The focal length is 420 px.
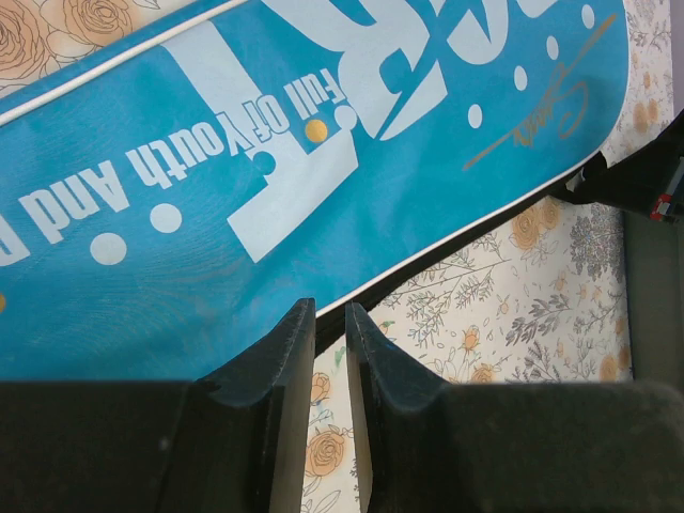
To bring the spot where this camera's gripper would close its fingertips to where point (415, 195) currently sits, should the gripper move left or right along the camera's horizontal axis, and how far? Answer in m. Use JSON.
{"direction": "right", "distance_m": 0.053}

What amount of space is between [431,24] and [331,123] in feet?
0.356

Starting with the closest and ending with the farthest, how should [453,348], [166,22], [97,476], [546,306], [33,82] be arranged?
[97,476] → [33,82] → [166,22] → [453,348] → [546,306]

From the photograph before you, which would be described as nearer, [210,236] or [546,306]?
[210,236]

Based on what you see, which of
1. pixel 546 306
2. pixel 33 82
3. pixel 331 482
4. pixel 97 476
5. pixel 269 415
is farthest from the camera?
pixel 546 306

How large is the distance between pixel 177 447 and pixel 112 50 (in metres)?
0.200

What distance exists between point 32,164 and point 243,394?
151 millimetres

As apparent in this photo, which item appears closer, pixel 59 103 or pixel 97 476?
pixel 97 476

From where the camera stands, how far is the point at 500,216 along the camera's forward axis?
331 millimetres

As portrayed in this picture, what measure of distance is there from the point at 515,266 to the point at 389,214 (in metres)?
0.158

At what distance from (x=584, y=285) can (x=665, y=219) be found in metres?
0.112

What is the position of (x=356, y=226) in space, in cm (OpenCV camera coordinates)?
(1.3, -2.0, 24.3)

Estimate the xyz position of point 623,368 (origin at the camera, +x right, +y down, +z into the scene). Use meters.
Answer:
(0.330, 0.123, 0.471)

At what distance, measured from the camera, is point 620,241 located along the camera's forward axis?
18.40 inches

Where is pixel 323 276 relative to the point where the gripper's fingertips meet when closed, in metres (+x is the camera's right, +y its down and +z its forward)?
(-0.004, -0.009, 0.083)

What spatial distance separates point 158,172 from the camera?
0.187 m

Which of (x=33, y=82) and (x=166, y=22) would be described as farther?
(x=166, y=22)

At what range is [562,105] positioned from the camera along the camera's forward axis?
1.164ft

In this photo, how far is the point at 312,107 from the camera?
22.7 cm

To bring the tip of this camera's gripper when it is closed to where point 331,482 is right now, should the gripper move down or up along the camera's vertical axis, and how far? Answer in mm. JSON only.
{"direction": "down", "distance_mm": 114}

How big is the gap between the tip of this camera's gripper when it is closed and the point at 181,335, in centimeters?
8.3

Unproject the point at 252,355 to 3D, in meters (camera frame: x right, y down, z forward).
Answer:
(-0.018, 0.022, 0.096)

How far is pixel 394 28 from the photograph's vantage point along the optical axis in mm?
256

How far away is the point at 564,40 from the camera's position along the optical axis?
355 millimetres

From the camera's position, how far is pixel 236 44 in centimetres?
20.5

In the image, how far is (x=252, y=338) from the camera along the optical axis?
0.210m

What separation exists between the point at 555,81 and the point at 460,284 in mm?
195
